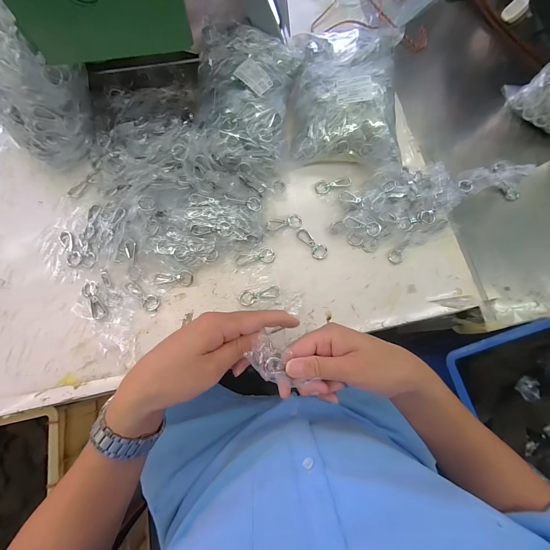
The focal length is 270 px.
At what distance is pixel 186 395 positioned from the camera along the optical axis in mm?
240

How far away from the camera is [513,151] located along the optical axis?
535 millimetres

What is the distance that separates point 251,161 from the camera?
15.83 inches

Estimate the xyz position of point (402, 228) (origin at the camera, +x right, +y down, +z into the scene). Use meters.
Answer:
(0.195, -0.070, 0.414)

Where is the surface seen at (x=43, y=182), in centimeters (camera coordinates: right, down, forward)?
(-36.1, -14.4, 42.3)

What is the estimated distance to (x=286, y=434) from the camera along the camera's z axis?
0.311 m

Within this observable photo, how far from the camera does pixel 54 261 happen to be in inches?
15.27

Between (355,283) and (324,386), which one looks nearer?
(324,386)

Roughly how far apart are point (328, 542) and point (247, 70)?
530 millimetres

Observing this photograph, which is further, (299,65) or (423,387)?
(299,65)

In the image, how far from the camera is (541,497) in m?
0.283

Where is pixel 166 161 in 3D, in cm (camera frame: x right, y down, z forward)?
(-15.2, -15.8, 37.9)

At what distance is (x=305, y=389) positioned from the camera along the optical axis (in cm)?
28.4

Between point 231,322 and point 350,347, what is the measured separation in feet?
0.399

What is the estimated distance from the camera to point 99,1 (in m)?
0.246

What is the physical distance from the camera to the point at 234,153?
39.3 cm

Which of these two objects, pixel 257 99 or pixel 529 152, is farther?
pixel 529 152

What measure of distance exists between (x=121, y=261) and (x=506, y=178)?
0.614 metres

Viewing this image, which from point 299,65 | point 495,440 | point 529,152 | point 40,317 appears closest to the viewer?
point 495,440

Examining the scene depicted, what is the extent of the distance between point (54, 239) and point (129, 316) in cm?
16.6

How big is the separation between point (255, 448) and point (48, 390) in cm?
27.3

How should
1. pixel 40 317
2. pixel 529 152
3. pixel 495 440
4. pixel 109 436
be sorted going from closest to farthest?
1. pixel 109 436
2. pixel 495 440
3. pixel 40 317
4. pixel 529 152

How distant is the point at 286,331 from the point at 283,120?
1.027 ft
